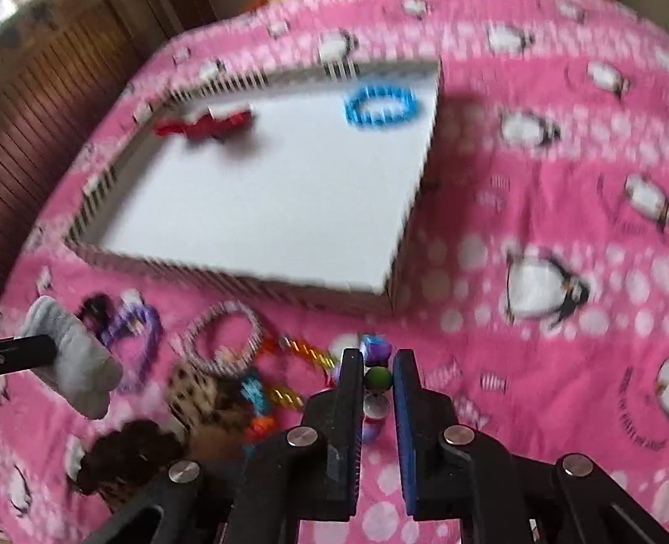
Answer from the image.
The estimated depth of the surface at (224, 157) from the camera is 346 millimetres.
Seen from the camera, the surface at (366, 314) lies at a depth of 219 millimetres.
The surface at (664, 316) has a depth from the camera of 162 millimetres.
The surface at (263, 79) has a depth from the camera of 358 millimetres.
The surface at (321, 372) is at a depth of 213 millimetres.
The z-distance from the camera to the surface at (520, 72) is 292 millimetres.
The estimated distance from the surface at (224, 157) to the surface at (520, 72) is 294 millimetres.
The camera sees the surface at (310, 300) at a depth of 223 millimetres.
